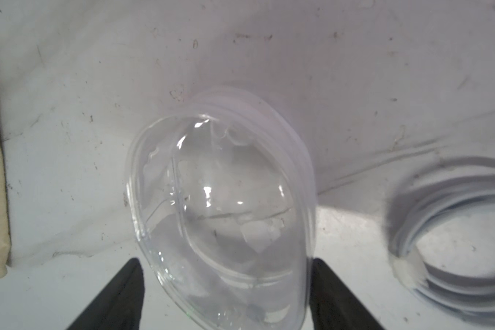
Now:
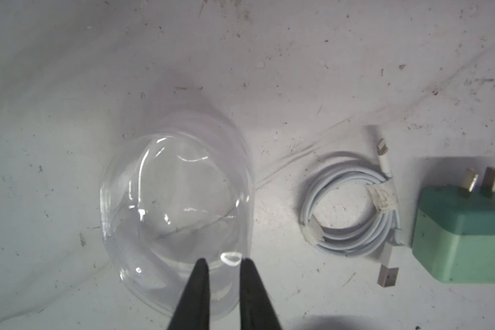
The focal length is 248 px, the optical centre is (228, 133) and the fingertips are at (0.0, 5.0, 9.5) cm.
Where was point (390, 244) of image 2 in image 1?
out of view
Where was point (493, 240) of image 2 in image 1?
out of view
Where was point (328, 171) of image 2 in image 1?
[457, 186]
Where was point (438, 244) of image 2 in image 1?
out of view
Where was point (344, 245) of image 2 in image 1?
[463, 302]
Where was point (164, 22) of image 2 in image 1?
out of view
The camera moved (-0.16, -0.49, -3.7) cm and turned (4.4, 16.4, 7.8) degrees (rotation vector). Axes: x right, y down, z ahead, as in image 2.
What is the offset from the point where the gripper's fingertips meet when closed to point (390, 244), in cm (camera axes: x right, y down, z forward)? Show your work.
Match in image 1: out of view, so can't triangulate
Estimated depth ≈ 15.3 cm
Right of the camera ≈ 10.0 cm
Down from the camera ≈ 6.4 cm
Offset = (right, down, depth) - fingertips = (10.0, 6.4, 15.3) - (0.0, 5.0, 9.5) = (10.0, 1.4, 5.8) cm
Is that point where the fingertips would close? no
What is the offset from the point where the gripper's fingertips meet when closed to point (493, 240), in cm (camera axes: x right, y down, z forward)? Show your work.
Match in image 1: out of view, so can't triangulate
Estimated depth ≈ 13.0 cm
Right of the camera ≈ 14.0 cm
Down from the camera ≈ 5.3 cm
Offset = (right, down, depth) - fingertips = (14.0, 5.3, 13.0) - (0.0, 5.0, 9.5) = (14.0, 0.3, 3.5) cm
Is that point where the fingertips would close? no
